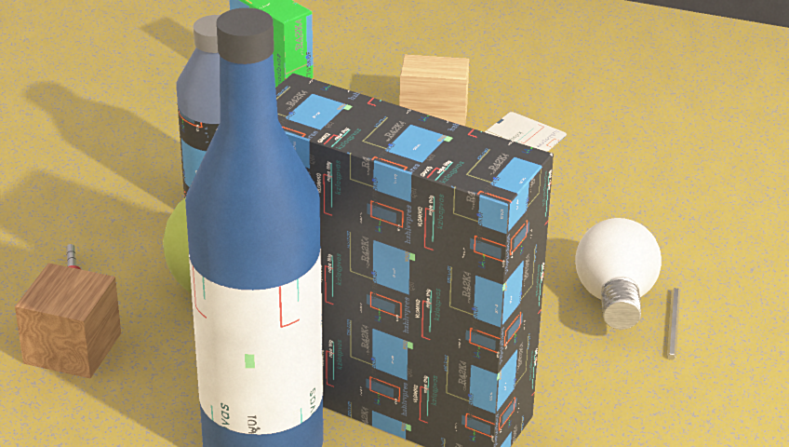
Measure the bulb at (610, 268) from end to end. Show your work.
True size ≈ 5.5 cm
Endpoints: (576, 254), (651, 286)
Size in the image = √((651 − 576)² + (286 − 254)²) = 82 px
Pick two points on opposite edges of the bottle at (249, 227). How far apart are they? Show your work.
True size ≈ 7.5 cm
Endpoints: (187, 229), (320, 226)
Size in the image = √((320 − 187)² + (229 − 226)²) = 133 px
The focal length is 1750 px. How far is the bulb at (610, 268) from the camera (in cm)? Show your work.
Depth = focal length × true size ÷ size in the image = 1750 × 5.5 ÷ 82 = 117.4 cm
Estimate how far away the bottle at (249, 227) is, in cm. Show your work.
Depth = focal length × true size ÷ size in the image = 1750 × 7.5 ÷ 133 = 98.7 cm
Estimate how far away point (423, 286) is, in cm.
102.7
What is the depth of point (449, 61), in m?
1.38
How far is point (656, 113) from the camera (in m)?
1.42
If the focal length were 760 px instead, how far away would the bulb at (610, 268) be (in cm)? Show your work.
Depth = focal length × true size ÷ size in the image = 760 × 5.5 ÷ 82 = 51.0 cm
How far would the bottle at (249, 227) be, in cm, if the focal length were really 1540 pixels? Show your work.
Depth = focal length × true size ÷ size in the image = 1540 × 7.5 ÷ 133 = 86.8 cm
